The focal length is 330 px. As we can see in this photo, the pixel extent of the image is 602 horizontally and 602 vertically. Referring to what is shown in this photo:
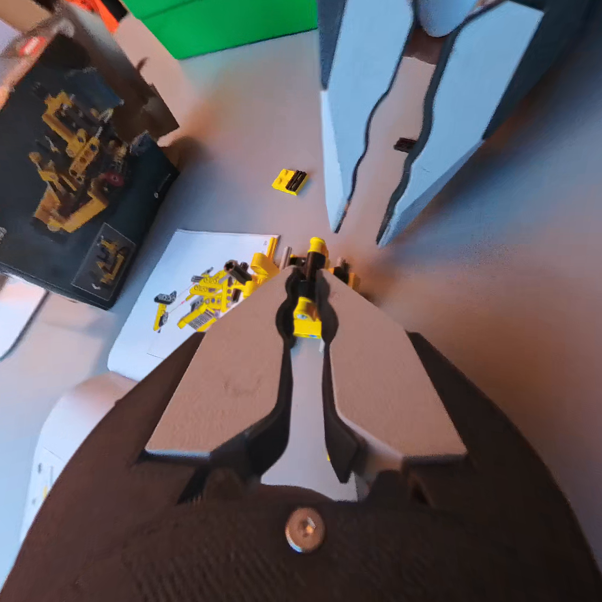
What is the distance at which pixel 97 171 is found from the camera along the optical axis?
0.242m

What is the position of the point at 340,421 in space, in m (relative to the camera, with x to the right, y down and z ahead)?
(0.009, 0.026, 0.070)

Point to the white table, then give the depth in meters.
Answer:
[510,291], 0.150 meters

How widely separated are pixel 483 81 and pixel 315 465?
178 mm

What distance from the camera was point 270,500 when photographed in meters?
0.159

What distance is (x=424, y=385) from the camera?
78mm

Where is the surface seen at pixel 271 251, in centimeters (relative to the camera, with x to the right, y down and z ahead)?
(-1.9, -3.3, 21.8)

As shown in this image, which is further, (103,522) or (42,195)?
(42,195)

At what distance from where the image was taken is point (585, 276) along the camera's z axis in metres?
0.139

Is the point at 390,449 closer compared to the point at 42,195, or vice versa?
the point at 390,449

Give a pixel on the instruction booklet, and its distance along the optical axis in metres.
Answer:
[181,283], 0.244 metres

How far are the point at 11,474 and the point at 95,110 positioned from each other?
0.265 metres

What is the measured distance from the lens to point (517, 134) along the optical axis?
7.02 inches

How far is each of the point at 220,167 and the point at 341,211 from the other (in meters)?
0.168

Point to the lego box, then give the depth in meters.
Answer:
(46,173), 0.213 meters

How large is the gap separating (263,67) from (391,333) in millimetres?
335

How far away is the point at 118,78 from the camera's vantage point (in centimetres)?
24.4

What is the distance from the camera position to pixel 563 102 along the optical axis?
174 mm

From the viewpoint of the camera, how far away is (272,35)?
0.329 meters
